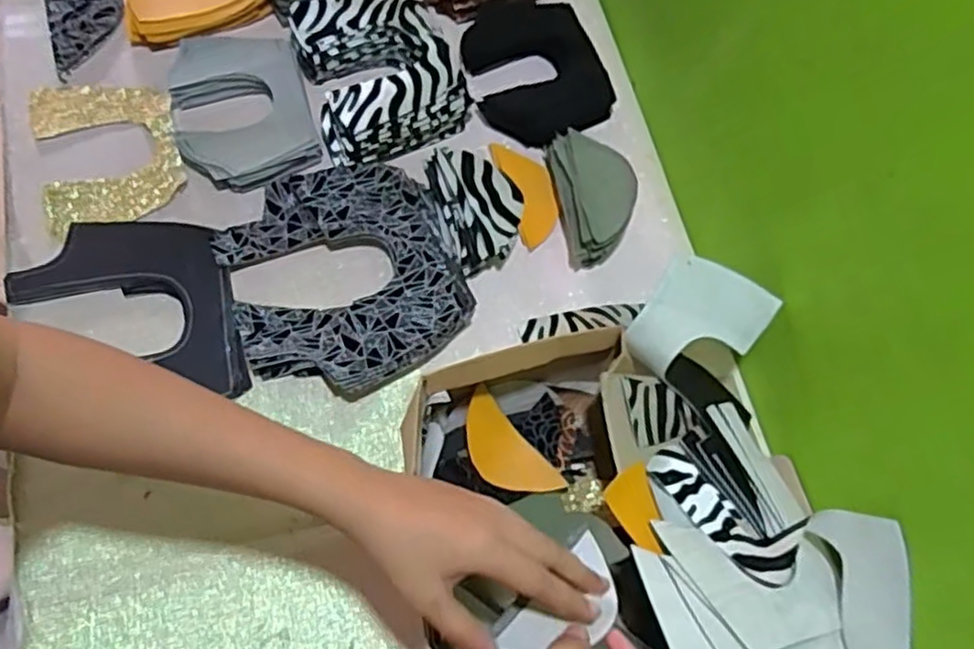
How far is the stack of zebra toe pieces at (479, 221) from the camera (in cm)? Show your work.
Edge pixels: (445, 148), (499, 267)
Real span ≈ 11.8 cm
Span in pixels = √((499 - 445)² + (267 - 148)²) = 131 px
Focal length ≈ 710 px
Distance from the camera = focal length · real span / span in pixels = 710 · 11.8 / 131 = 64.0 cm
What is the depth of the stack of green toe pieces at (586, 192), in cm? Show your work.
Edge pixels: (571, 130), (602, 263)
Real span ≈ 12.5 cm
Span in pixels = √((602 - 571)² + (263 - 130)²) = 137 px
Distance from the camera = focal length · real span / span in pixels = 710 · 12.5 / 137 = 64.8 cm
